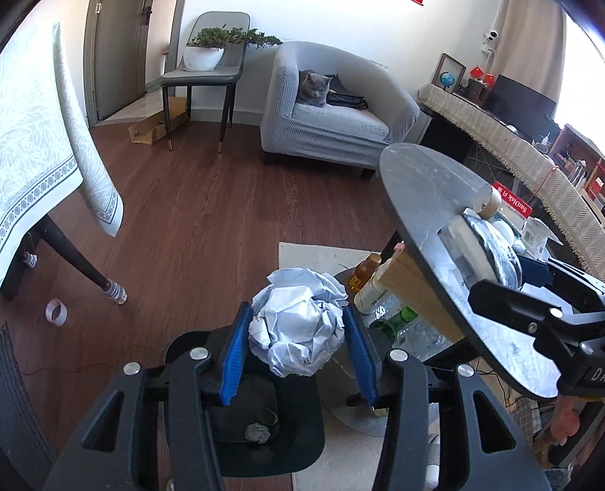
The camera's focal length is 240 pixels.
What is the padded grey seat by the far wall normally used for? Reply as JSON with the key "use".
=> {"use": "sitting on"}
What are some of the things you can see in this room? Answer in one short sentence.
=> There is a cat on an armchair, a potted plant on a chair, a black bin, a round table, a monitor and a ball of paper in a gripper.
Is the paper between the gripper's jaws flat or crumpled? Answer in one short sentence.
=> The paper is crumpled into a ball.
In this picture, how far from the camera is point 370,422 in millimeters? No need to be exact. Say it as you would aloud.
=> Three hundred ninety-one millimetres.
